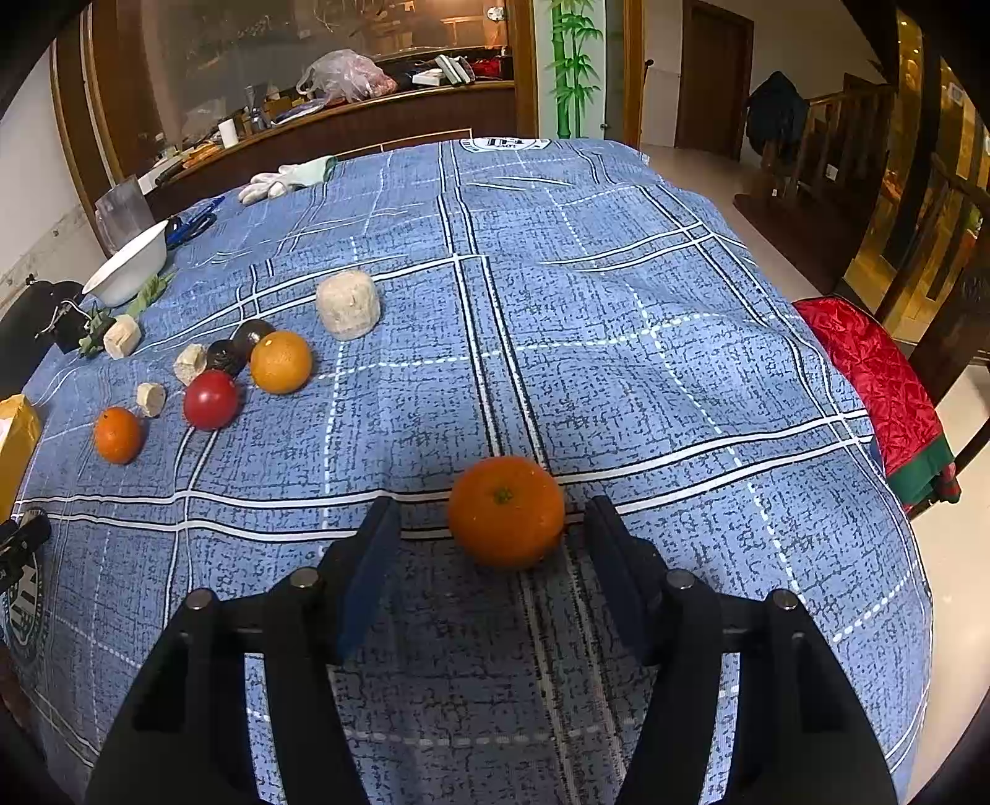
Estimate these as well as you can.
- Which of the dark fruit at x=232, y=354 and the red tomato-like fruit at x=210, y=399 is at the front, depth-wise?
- Pretty sure it's the red tomato-like fruit.
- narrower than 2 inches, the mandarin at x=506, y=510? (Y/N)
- Y
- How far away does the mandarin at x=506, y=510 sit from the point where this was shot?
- The depth is 3.9 inches.
